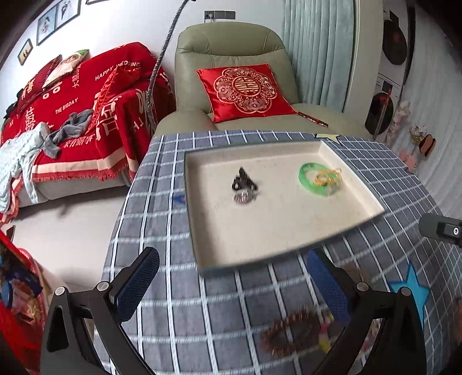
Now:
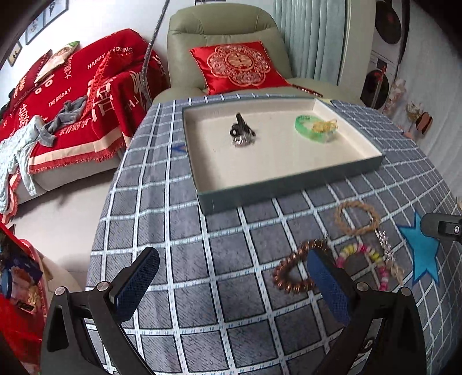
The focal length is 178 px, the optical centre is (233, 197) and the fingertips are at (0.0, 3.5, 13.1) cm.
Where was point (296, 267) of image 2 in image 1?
[283, 331]
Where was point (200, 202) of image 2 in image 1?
[200, 272]
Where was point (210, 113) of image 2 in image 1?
[212, 157]
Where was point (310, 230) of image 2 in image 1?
[301, 297]
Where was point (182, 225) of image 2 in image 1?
[182, 287]
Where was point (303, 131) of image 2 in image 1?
[306, 183]
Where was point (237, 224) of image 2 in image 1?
[234, 290]
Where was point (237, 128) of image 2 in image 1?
[239, 182]
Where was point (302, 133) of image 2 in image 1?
[305, 185]
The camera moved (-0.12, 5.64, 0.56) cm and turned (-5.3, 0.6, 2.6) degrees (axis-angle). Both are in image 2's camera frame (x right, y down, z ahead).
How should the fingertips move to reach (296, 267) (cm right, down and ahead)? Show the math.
Match in image 1: (283, 331)
Lens distortion: too large to triangulate
Depth by eye ≈ 14.4 cm
Right of the camera ≈ 5.7 cm
Down from the camera ≈ 6.3 cm
Offset = (right, down, depth) − fingertips = (5.7, 6.3, 14.4) − (0.0, 3.5, 13.1) = (5.7, 2.8, 1.3) cm
Between the fingers? no
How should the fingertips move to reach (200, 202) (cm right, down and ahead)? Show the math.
Match in image 1: (200, 272)
Lens distortion: too large to triangulate
Depth by eye ≈ 16.1 cm
Right of the camera = (x − centre x) × depth / focal length = (200 − 233) × 16.1 / 178 = -3.0 cm
Down from the camera = (y − centre y) × depth / focal length = (202 − 197) × 16.1 / 178 = 0.5 cm
Offset = (right, down, depth) − fingertips = (-3.0, 0.5, 16.1) − (0.0, 3.5, 13.1) = (-3.0, -3.0, 3.0) cm
Between the fingers? no
